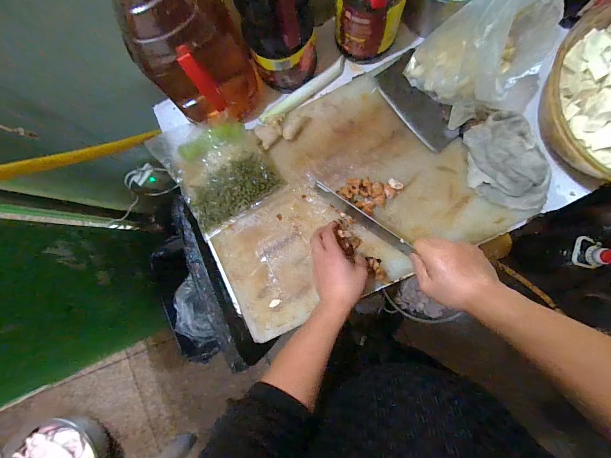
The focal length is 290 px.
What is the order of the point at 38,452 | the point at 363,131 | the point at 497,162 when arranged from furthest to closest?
the point at 38,452 > the point at 363,131 > the point at 497,162

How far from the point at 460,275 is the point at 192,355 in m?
0.819

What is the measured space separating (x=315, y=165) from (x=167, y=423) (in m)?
1.485

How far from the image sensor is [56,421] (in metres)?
1.303

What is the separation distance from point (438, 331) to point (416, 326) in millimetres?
64

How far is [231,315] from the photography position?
0.543m

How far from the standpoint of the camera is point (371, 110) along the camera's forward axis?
1.742 ft

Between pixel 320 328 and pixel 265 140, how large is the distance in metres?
0.339

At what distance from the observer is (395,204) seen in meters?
0.521

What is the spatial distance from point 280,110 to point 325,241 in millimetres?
265

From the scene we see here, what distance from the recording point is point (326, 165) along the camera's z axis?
0.533 metres

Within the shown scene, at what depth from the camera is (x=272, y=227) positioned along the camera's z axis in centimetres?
52.9

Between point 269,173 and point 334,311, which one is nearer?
point 334,311

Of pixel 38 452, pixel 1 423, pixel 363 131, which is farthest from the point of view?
pixel 1 423

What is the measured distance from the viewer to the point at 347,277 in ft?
1.405

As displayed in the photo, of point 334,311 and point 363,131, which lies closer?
point 334,311

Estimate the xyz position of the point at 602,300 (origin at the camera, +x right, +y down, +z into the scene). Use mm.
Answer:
(1178, 284, 1143)

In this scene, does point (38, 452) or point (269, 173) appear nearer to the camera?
point (269, 173)

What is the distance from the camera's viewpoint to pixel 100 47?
0.548 m

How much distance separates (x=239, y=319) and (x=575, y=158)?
1.990 ft

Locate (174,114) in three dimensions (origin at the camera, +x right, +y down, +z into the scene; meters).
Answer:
(-0.262, -0.230, 0.578)

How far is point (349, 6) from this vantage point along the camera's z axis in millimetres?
442

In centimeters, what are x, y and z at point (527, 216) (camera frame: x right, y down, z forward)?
(37.9, -2.2, 49.4)
